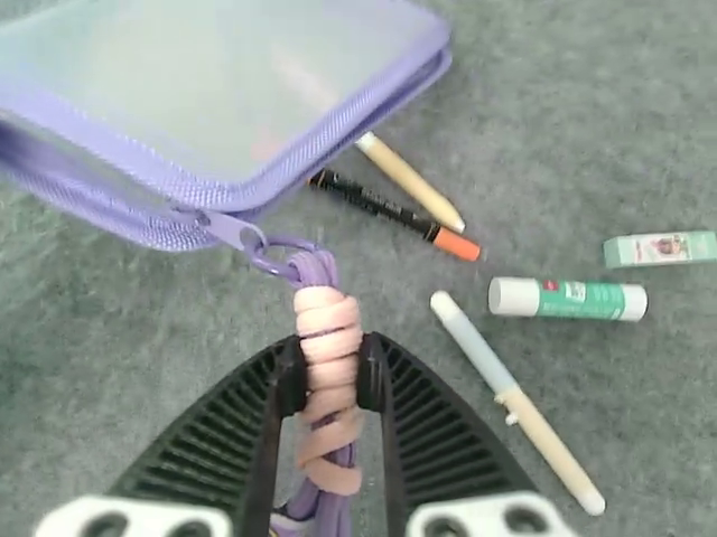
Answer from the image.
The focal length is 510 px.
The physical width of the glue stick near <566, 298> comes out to 1.9 cm.
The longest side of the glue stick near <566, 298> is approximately 8.1 cm.
